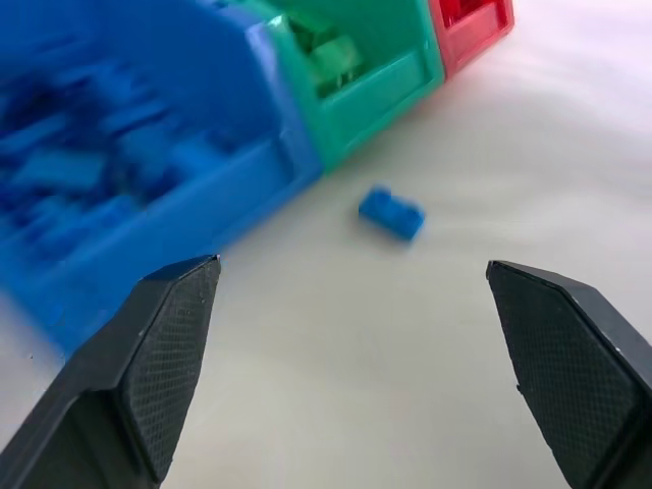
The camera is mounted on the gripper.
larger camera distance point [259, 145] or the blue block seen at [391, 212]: the blue block seen at [391, 212]
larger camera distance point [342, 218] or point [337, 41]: point [337, 41]
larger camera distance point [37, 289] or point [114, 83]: point [114, 83]
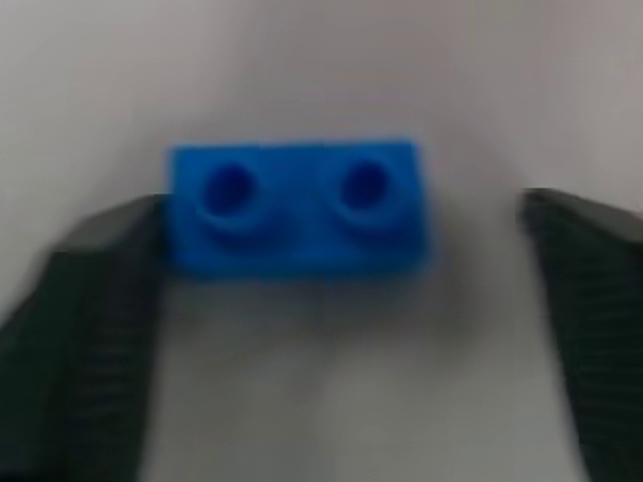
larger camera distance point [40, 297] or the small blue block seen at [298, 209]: the small blue block seen at [298, 209]
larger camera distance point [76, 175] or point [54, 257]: point [76, 175]
